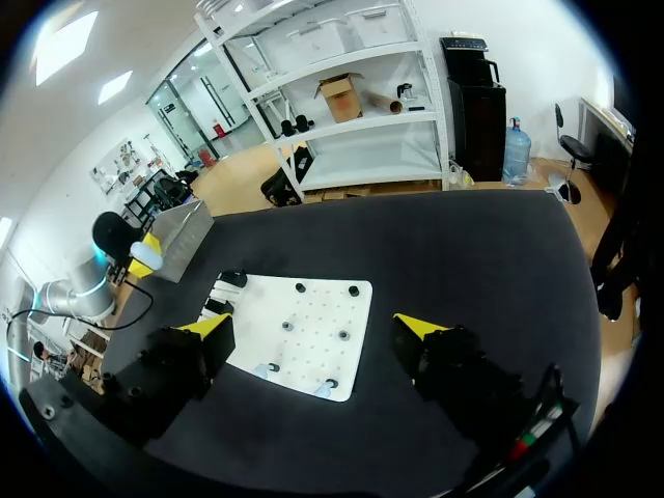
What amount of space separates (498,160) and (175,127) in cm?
474.2

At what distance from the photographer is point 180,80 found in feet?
8.769

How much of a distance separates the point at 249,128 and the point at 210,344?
421.1 cm

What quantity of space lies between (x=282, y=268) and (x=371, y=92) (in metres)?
1.408

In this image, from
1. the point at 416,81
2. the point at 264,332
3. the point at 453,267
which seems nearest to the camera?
the point at 453,267

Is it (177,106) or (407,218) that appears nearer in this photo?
(407,218)

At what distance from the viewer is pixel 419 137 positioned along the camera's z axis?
4.898ft

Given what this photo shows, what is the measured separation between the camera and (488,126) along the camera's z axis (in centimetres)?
88.7

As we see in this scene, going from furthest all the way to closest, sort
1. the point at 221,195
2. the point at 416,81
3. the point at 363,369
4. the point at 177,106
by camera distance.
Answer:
the point at 177,106, the point at 221,195, the point at 416,81, the point at 363,369

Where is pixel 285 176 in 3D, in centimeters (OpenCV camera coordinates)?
(-28.9, -56.3, 183.2)

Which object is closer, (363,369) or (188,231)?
(363,369)

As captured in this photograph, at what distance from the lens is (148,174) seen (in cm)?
325.5

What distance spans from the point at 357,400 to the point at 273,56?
1.998m

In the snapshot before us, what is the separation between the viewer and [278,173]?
79.13 inches

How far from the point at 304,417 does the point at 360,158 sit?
67.40 inches

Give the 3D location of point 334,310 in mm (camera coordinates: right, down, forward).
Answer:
(20, 90, 277)

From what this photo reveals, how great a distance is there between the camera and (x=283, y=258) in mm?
382

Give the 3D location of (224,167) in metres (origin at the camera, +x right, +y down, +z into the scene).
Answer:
(-1.674, -1.318, 3.481)

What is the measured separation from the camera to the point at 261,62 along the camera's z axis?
129.3cm

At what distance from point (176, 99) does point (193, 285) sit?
4.554 metres

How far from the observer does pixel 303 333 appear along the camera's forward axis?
0.886ft

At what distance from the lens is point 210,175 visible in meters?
3.599

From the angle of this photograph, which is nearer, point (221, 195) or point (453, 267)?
point (453, 267)
